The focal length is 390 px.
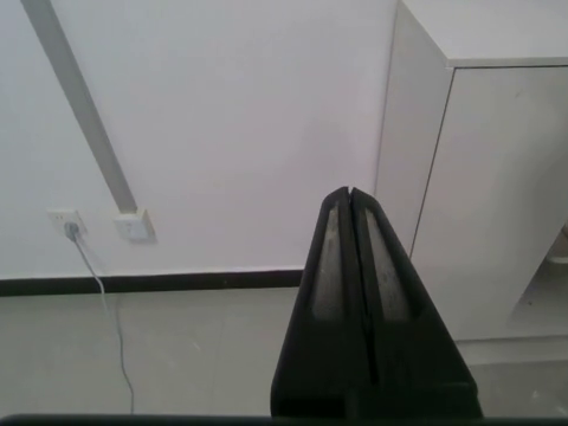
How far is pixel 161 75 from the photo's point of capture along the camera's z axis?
2.121ft

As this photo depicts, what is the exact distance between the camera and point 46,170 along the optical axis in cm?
76.9

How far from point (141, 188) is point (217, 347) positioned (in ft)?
1.281

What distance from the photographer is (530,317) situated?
0.767 m

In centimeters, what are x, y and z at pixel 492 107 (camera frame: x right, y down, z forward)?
(22.3, -11.4, 39.5)

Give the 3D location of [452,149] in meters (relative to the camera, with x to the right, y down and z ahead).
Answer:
(0.194, -0.073, 0.429)

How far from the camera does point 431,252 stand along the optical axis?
1.824ft

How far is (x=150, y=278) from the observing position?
95.8 cm

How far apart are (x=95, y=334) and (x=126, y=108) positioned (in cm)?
55.0

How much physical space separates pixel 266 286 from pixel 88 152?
49.4cm

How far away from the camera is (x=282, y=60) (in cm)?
62.9

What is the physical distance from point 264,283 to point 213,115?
452mm

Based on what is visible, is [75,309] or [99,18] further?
[75,309]

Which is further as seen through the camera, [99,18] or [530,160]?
[99,18]

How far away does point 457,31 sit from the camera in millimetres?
419

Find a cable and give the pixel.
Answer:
(103, 292)

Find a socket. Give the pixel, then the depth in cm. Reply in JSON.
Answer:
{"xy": [63, 218], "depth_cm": 84.3}

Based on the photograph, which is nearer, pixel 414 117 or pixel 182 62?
pixel 414 117

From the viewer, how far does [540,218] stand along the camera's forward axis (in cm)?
51.5
